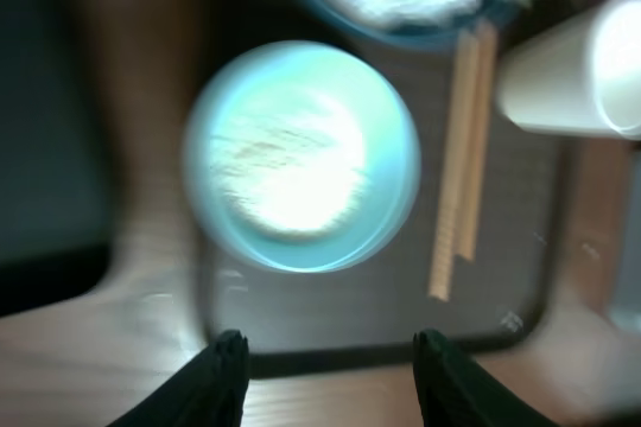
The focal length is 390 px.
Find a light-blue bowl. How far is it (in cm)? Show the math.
Location: (306, 63)
Opposite edges: (302, 42), (302, 272)
Apparent size = 272 − 42 = 230 px
Physical size ≈ 12.0 cm
Depth = focal length × physical size / apparent size = 390 × 12.0 / 230 = 20.3 cm
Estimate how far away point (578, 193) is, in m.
0.344
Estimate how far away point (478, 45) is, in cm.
28.2
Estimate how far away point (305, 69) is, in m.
0.210
